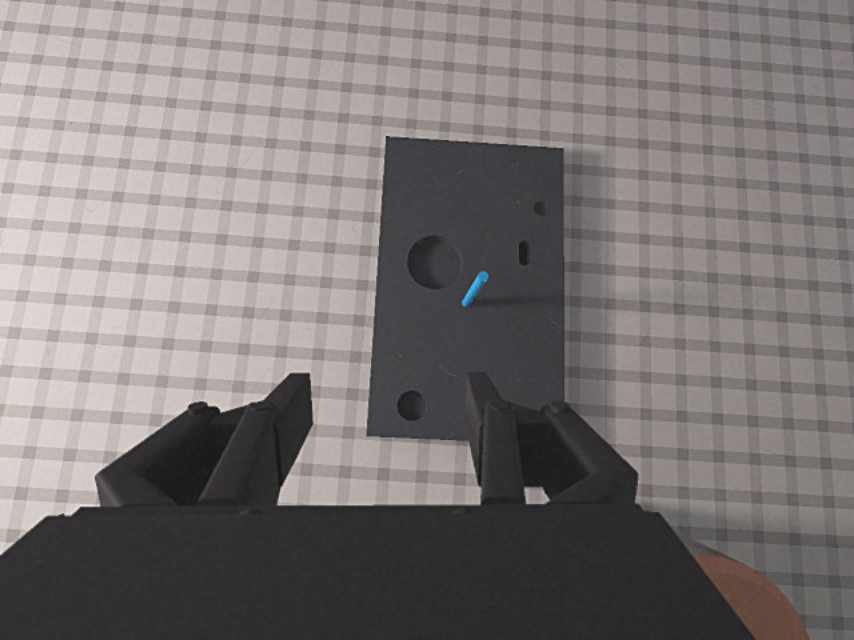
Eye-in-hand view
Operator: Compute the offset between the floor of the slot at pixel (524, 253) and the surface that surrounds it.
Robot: approx. 0.8 centimetres
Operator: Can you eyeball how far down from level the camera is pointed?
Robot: approx. 80°
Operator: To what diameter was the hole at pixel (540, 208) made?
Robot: approx. 0.9 centimetres
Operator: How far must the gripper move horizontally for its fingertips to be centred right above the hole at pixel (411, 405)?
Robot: approx. 1.0 centimetres
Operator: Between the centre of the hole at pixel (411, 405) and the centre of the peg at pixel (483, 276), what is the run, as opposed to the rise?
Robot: approx. 6.8 centimetres
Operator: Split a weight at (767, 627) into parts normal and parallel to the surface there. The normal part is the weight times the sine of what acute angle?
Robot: approx. 90°
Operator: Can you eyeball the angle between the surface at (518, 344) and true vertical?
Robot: approx. 90°
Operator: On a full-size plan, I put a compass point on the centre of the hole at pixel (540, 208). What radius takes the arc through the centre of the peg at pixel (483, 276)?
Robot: approx. 7.6 centimetres
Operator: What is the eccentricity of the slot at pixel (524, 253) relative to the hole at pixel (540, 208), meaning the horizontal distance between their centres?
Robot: approx. 3.1 centimetres
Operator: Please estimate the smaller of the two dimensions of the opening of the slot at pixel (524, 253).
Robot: approx. 0.7 centimetres
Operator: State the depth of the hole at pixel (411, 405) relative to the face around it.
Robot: approx. 0.7 centimetres
